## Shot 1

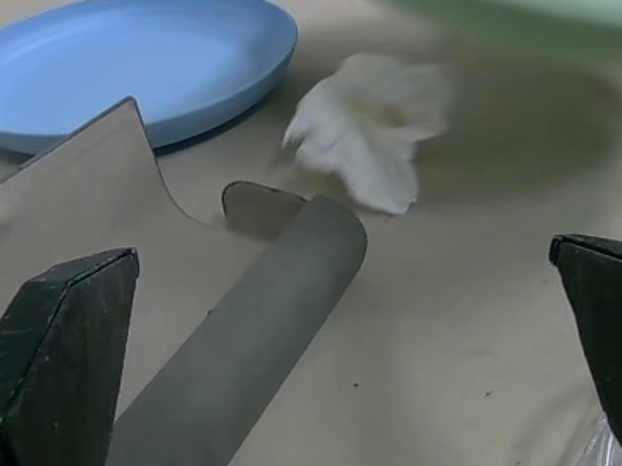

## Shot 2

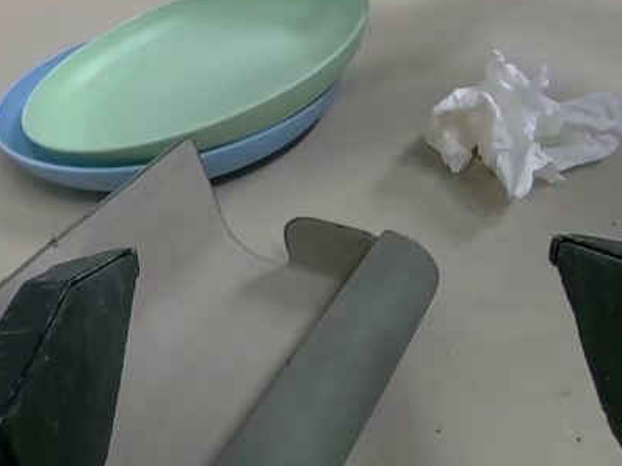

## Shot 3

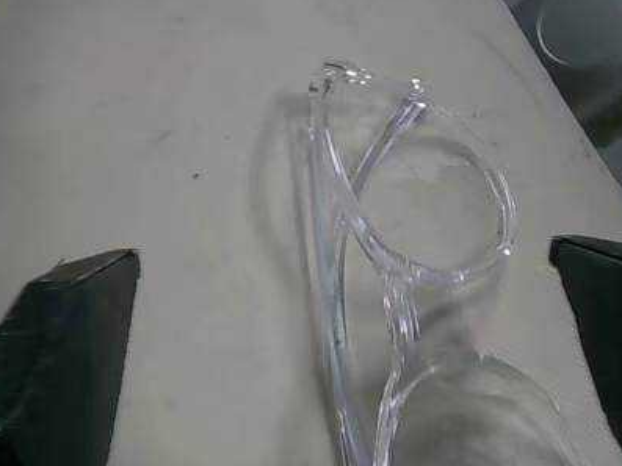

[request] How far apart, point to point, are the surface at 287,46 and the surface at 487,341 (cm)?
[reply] approx. 8.6 cm
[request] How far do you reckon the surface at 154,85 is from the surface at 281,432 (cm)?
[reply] approx. 8.8 cm
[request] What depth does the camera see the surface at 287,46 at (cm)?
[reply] approx. 15.7 cm
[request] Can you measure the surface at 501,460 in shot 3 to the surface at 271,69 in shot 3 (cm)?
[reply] approx. 10.1 cm
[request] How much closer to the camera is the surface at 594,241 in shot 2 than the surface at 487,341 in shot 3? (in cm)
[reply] 3.3 cm
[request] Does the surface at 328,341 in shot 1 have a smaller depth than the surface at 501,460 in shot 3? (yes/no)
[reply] no
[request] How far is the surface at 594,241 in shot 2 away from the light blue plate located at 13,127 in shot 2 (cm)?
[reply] approx. 31.1 cm
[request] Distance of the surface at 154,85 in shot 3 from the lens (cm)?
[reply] approx. 15.2 cm
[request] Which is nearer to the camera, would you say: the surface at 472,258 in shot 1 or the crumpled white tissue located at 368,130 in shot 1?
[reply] the surface at 472,258 in shot 1
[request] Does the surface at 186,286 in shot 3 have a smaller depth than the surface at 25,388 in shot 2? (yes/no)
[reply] no
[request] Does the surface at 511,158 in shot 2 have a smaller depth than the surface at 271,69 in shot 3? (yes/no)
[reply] no
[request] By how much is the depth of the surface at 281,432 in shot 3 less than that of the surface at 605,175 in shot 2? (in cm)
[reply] 13.0 cm
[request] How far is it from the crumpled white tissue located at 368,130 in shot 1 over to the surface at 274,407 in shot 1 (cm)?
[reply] approx. 12.7 cm
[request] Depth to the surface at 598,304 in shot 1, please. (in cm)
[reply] approx. 9.1 cm
